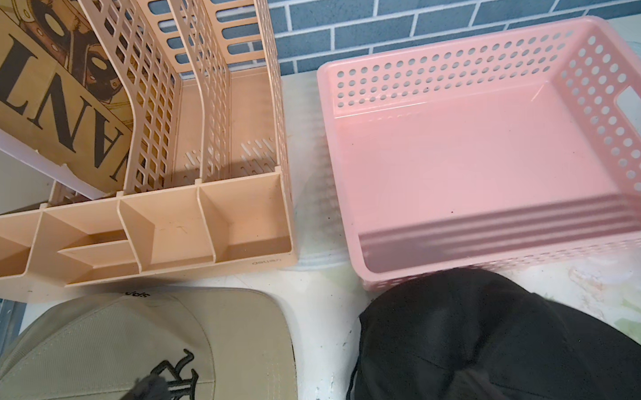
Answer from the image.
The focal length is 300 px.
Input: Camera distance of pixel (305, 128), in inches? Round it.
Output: Depth: 17 in.
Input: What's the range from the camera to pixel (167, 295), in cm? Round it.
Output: 32 cm.
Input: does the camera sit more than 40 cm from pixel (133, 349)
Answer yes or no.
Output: No
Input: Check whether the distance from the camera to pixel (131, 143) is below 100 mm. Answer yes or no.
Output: No
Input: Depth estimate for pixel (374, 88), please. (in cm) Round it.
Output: Close to 41 cm.
